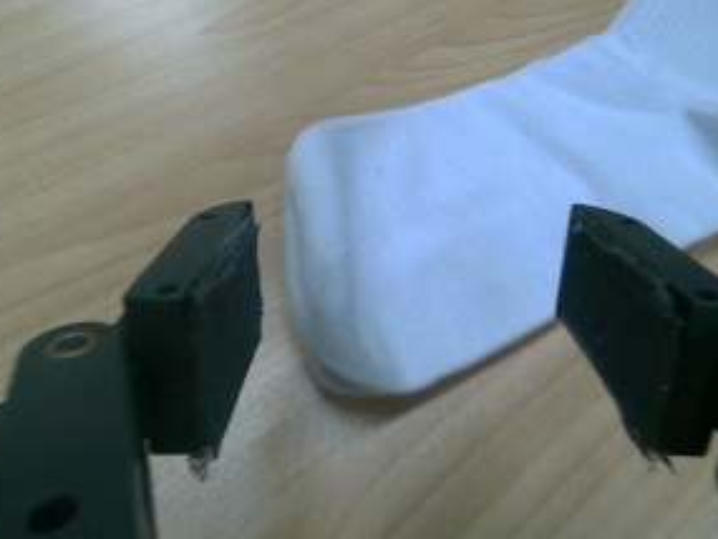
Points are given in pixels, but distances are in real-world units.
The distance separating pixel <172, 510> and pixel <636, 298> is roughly 11.4 centimetres.
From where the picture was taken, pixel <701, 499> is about 13.9 centimetres away.
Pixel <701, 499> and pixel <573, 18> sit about 17.6 centimetres from each other.
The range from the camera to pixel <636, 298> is 8.3 centimetres.
